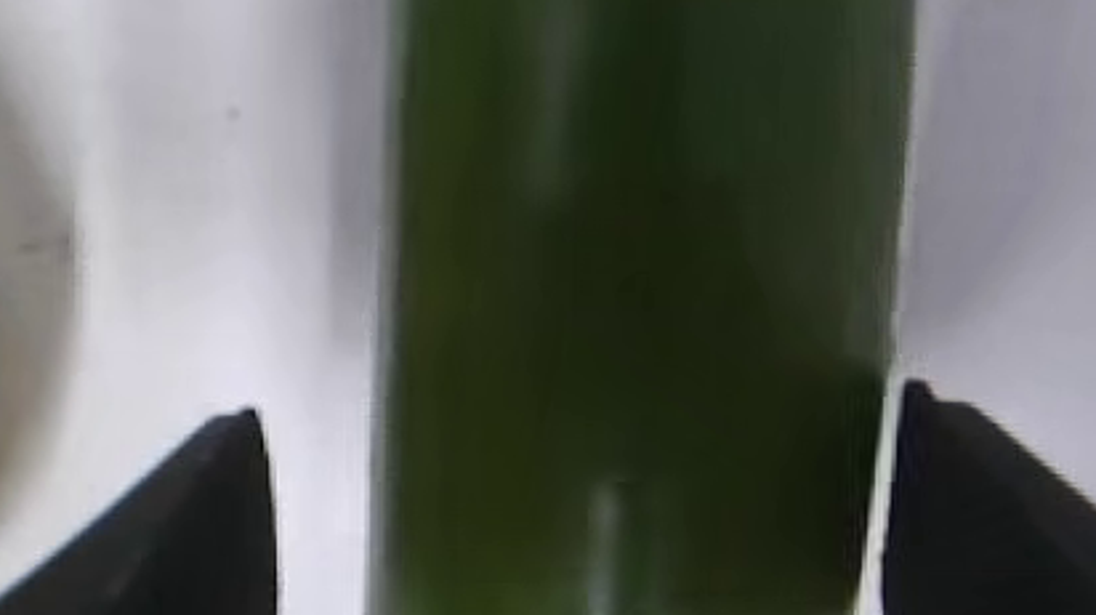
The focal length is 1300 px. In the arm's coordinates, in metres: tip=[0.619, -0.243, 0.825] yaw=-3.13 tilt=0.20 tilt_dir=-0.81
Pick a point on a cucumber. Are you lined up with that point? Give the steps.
Cucumber: at (642, 272)
Going straight down, the gripper lands at: (581, 494)
Gap right in the image ~ 0.006 m
Gap up in the image ~ 0.026 m
Image right, in the arm's axes = (cos(yaw), sin(yaw)) = (cos(-3.13), sin(-3.13)) = (-1.000, -0.012)
Image up, in the arm's axes = (-sin(yaw), cos(yaw)) = (0.012, -1.000)
Move = gap right * image right + gap up * image up = 0.006 * (-1.000, -0.012) + 0.026 * (0.012, -1.000) = (-0.006, -0.026) m
Goal = tip + move = (0.619, -0.243) + (-0.006, -0.026) = (0.613, -0.269) m
Distance to move = sqrt((-0.006)**2 + (-0.026)**2) = 0.027 m
Lined up (within 0.02 m)? 0.027 >= 0.02, so no
